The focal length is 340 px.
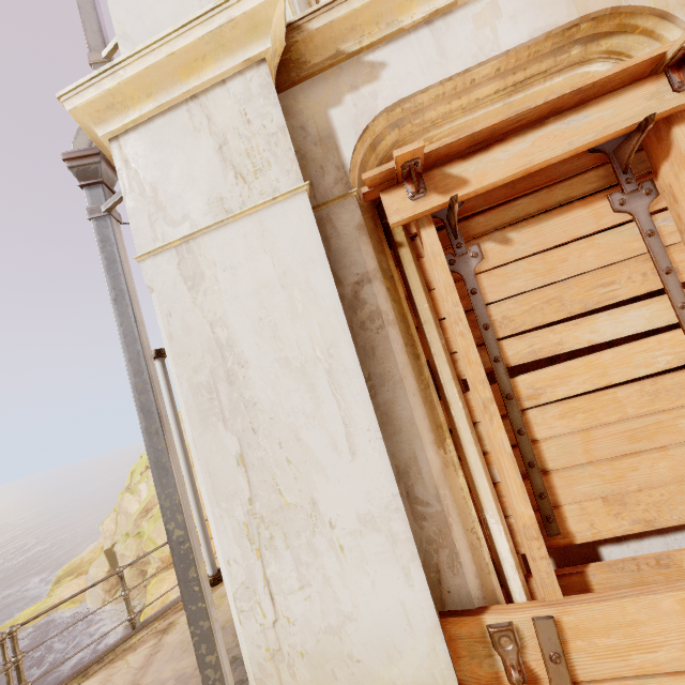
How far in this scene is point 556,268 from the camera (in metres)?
1.81

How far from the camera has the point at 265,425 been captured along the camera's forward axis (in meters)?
1.67

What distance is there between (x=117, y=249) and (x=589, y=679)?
10.7 feet

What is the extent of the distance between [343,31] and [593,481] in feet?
8.78

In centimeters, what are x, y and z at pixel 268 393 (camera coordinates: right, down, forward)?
(-36, 25, 167)

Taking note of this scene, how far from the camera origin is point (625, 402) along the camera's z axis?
1.72 metres

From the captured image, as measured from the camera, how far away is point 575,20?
5.44ft

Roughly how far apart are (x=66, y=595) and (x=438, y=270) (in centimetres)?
4042

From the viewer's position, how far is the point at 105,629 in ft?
76.9

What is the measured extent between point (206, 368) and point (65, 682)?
6006mm

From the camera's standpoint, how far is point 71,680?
181 inches

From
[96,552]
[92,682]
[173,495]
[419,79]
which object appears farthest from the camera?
[96,552]

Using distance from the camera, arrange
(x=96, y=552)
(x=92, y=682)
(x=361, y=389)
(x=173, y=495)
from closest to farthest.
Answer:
(x=361, y=389) → (x=173, y=495) → (x=92, y=682) → (x=96, y=552)

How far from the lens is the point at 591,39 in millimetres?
1726

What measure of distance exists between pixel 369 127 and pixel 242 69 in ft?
2.33

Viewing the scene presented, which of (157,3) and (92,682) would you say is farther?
(92,682)

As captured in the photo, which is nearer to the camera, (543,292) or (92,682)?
(543,292)

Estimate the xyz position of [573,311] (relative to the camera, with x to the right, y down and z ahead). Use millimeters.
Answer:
(1202, -159, 1784)

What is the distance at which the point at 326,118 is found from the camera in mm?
1902

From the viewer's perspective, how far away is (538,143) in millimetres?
1610

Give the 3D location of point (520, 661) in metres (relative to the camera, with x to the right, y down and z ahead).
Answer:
(0.81, 1.45, 1.55)

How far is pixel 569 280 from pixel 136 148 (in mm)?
2440

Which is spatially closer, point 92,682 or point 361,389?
point 361,389
